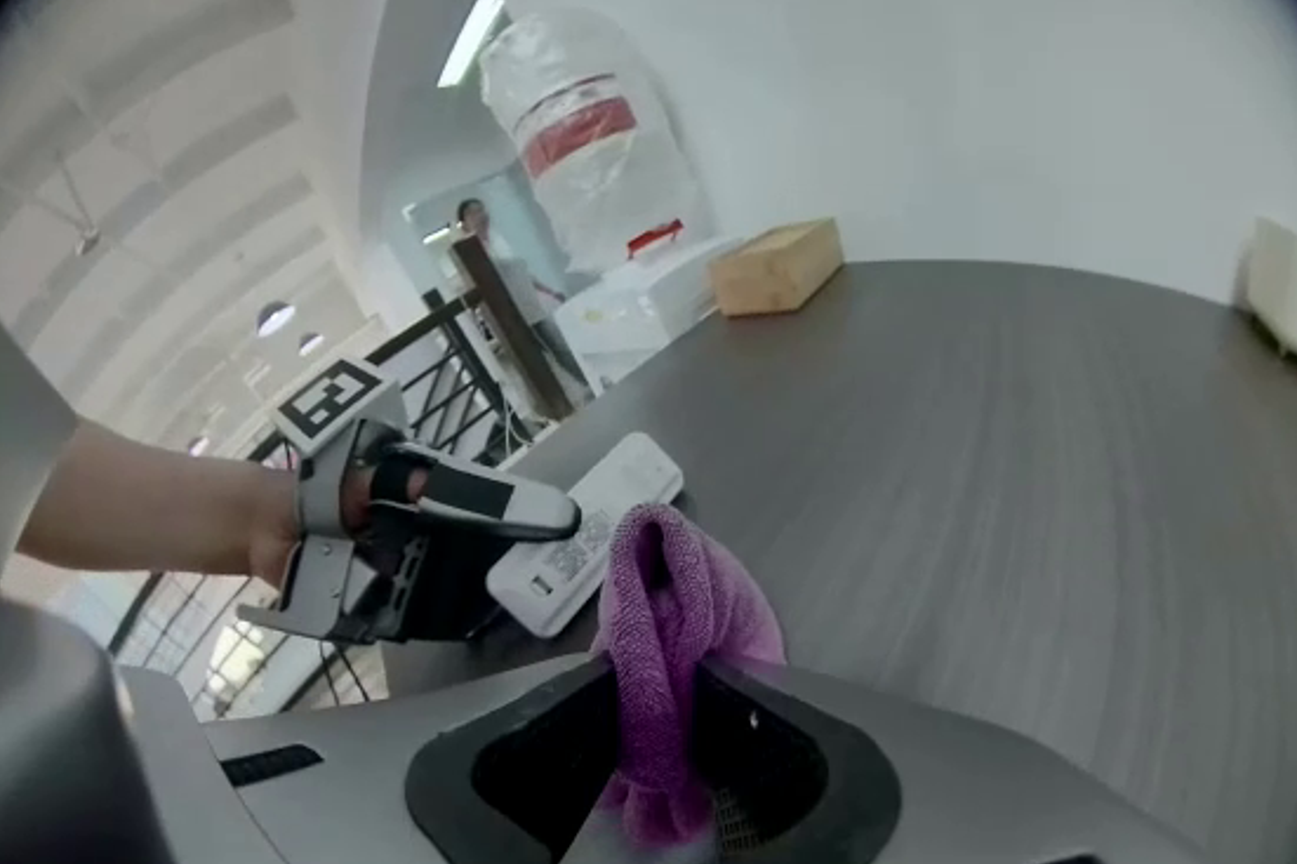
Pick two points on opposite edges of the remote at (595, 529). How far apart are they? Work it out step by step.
Physical span ≈ 12.4 cm
Opposite edges: (512, 615), (667, 456)
Span in the image = √((667 − 512)² + (615 − 456)²) = 222 px
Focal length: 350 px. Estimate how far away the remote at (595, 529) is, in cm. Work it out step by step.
Depth = focal length × physical span ÷ span in the image = 350 × 12.4 ÷ 222 = 19.5 cm
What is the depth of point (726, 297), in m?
0.460
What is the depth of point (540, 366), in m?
2.001
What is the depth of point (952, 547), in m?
0.137
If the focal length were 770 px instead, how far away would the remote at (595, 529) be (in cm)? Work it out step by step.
Depth = focal length × physical span ÷ span in the image = 770 × 12.4 ÷ 222 = 43.0 cm
